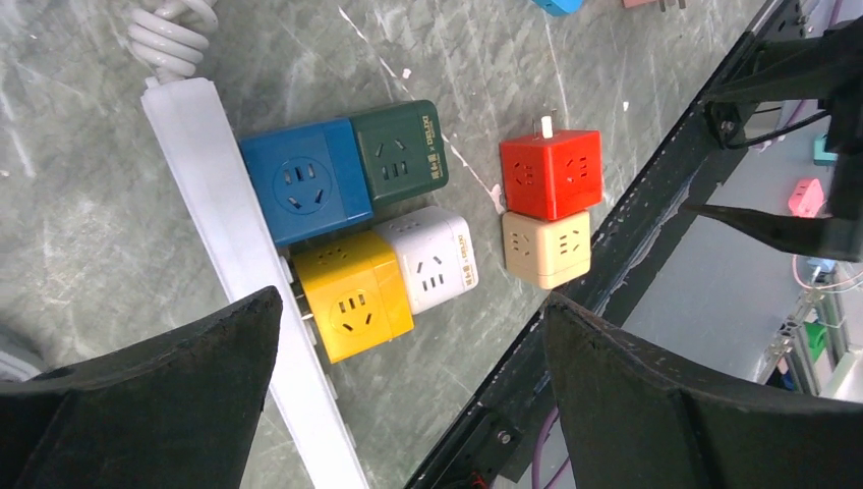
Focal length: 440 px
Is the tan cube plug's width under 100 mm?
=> Yep.
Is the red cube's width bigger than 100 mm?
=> Nope.
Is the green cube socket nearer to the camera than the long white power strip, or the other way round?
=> The long white power strip is closer.
